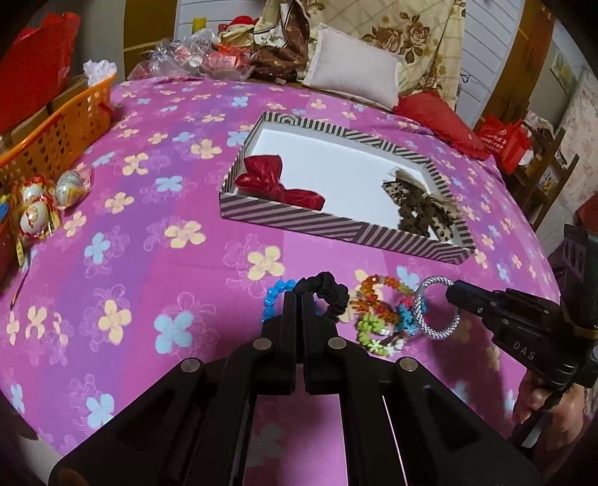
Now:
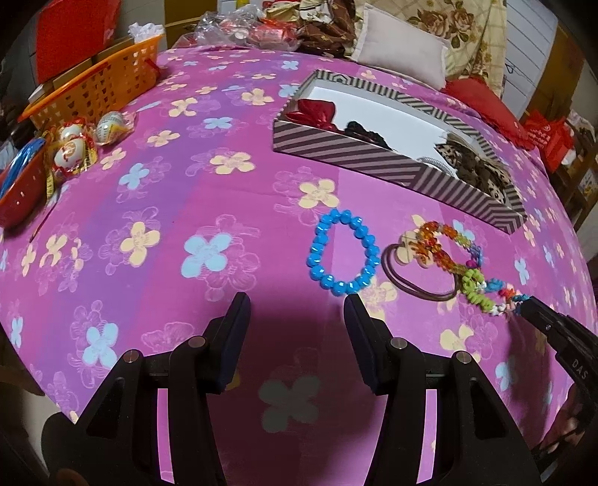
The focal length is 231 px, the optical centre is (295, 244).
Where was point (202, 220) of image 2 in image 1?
[165, 299]
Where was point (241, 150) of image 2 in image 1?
[192, 218]
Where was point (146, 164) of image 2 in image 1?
[106, 234]
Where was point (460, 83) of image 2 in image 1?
[413, 99]
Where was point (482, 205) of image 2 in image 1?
[426, 248]
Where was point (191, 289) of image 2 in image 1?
[167, 363]
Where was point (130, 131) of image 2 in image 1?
[87, 191]
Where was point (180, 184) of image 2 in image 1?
[140, 260]
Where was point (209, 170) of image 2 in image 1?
[165, 244]
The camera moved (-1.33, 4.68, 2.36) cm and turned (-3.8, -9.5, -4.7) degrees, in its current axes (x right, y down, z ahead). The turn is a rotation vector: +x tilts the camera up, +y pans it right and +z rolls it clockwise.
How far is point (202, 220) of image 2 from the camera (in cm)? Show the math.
In image 1: (165, 299)
Lens distortion: too large to triangulate
Depth ≈ 17.2 cm
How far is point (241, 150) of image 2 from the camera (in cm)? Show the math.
In image 1: (192, 218)
Lens distortion: too large to triangulate
Depth ≈ 22.3 cm
